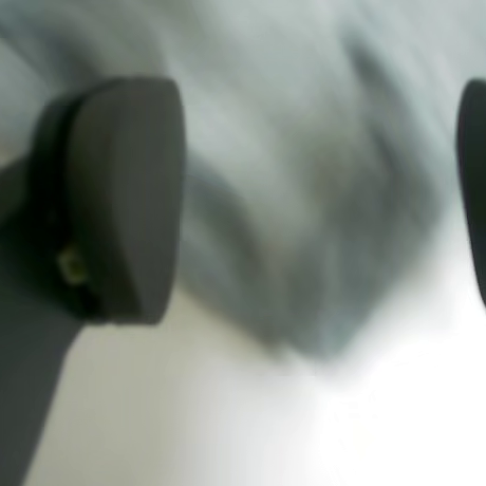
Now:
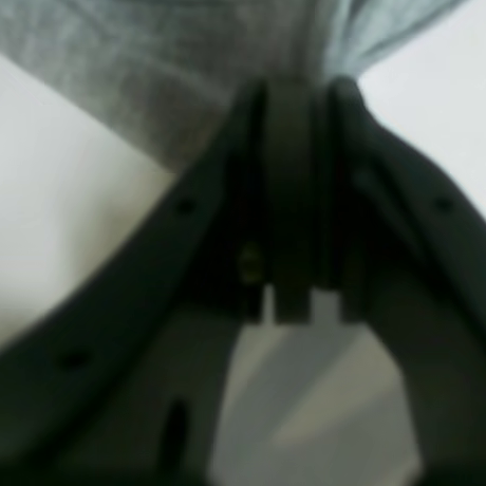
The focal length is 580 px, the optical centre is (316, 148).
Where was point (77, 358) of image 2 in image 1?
on the gripper
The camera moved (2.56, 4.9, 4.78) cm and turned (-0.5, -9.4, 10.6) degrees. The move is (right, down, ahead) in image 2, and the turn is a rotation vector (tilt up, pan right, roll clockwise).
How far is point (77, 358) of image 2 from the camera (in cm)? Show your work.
Same point in image 1: it moves with the camera, so can't triangulate
Depth ≈ 5.9 cm
